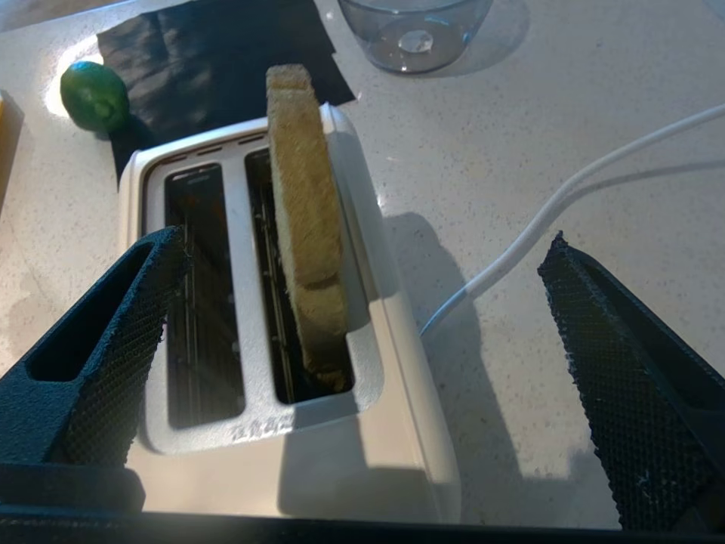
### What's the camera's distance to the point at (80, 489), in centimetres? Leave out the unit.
5.9

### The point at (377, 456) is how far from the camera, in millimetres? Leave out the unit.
160

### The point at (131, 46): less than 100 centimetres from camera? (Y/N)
Y

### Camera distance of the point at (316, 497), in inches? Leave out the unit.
6.2

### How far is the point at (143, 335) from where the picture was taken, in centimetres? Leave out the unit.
9.7

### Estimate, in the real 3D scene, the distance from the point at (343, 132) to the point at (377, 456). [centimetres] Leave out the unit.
15.1

